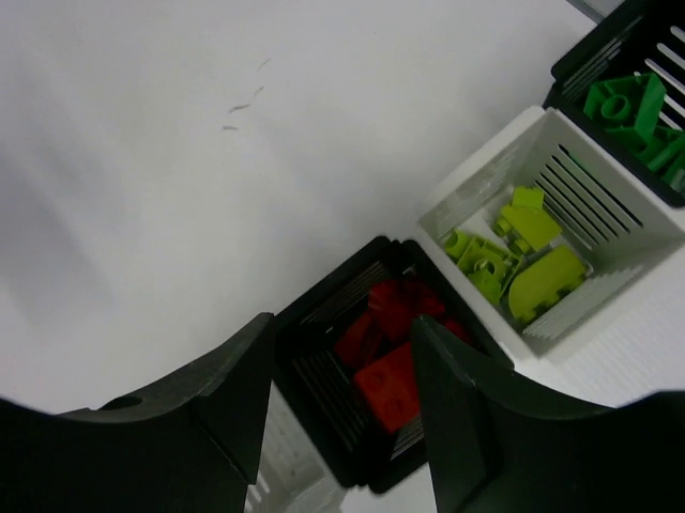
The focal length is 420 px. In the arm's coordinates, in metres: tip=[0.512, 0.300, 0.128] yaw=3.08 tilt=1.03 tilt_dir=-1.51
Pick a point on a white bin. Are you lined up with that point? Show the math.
White bin: at (619, 227)
Spot straight below the gripper: (378, 325)
Error right in the picture: about 0.119 m
Error up in the picture: about 0.043 m
Picture right, in the arm's axes = (cos(yaw), sin(yaw)) = (cos(3.08), sin(3.08)) = (-0.998, 0.062)
Picture up, in the arm's axes = (-sin(yaw), cos(yaw)) = (-0.062, -0.998)
Move = error right * picture right + error up * picture up = 0.119 * (-0.998, 0.062) + 0.043 * (-0.062, -0.998) = (-0.121, -0.036) m
Target = tip + move = (0.512, 0.300) + (-0.121, -0.036) = (0.391, 0.264) m
Distance to move = sqrt((-0.121)^2 + (-0.036)^2) = 0.126 m
Lined up (within 0.02 m)? 0.126 >= 0.02, so no
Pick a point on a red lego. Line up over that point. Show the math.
Red lego: at (386, 382)
Spot straight below the gripper: (378, 325)
Error right in the picture: about 0.009 m
Error up in the picture: about -0.028 m
Picture right, in the arm's axes = (cos(yaw), sin(yaw)) = (cos(3.08), sin(3.08)) = (-0.998, 0.062)
Picture up, in the arm's axes = (-sin(yaw), cos(yaw)) = (-0.062, -0.998)
Move = error right * picture right + error up * picture up = 0.009 * (-0.998, 0.062) + (-0.028) * (-0.062, -0.998) = (-0.007, 0.029) m
Target = tip + move = (0.512, 0.300) + (-0.007, 0.029) = (0.505, 0.329) m
Distance to move = sqrt((-0.007)^2 + 0.029^2) = 0.030 m
Lined up already (within 0.02 m)? 0.030 >= 0.02, so no
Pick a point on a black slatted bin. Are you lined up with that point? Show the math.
Black slatted bin: at (362, 454)
Spot straight below the gripper: (378, 325)
Error right in the picture: about -0.001 m
Error up in the picture: about -0.057 m
Picture right, in the arm's axes = (cos(yaw), sin(yaw)) = (cos(3.08), sin(3.08)) = (-0.998, 0.062)
Picture up, in the arm's axes = (-sin(yaw), cos(yaw)) = (-0.062, -0.998)
Move = error right * picture right + error up * picture up = -0.001 * (-0.998, 0.062) + (-0.057) * (-0.062, -0.998) = (0.005, 0.057) m
Target = tip + move = (0.512, 0.300) + (0.005, 0.057) = (0.517, 0.357) m
Distance to move = sqrt(0.005^2 + 0.057^2) = 0.057 m
Lined up (within 0.02 m)? 0.057 >= 0.02, so no
